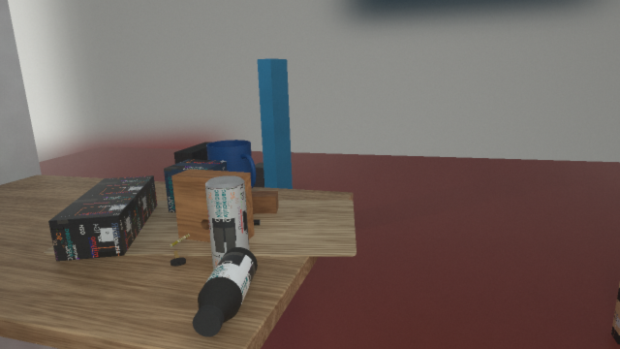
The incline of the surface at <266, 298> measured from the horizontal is 0 degrees.
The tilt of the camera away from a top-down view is 76 degrees.
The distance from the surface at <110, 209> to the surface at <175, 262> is 14.7 centimeters.
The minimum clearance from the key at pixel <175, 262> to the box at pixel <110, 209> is 7.7 centimeters.
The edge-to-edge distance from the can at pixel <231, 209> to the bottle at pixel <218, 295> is 0.4 centimeters.
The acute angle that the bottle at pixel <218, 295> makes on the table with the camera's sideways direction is 85 degrees.
